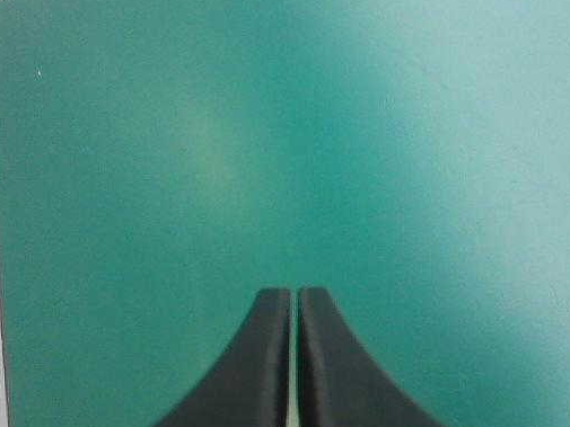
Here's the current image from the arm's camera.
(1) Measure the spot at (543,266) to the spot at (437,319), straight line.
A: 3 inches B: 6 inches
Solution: A
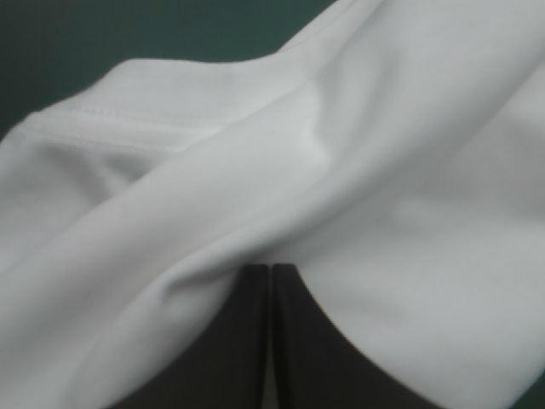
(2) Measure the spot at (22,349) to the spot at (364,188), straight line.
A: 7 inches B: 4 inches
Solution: B
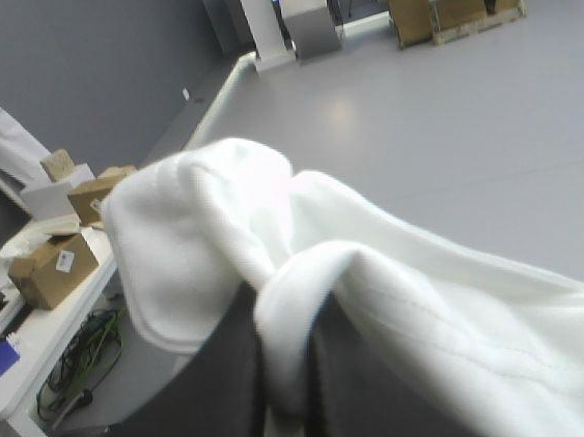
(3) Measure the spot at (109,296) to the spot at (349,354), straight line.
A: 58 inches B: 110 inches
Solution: B
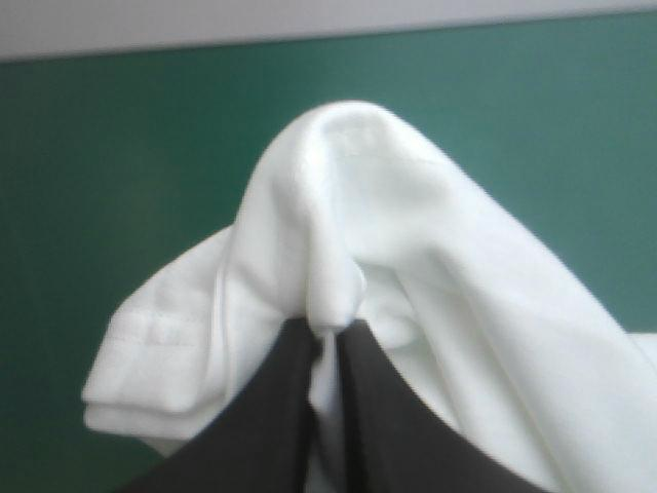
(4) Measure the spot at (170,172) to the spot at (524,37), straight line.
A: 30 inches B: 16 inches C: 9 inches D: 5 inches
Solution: C
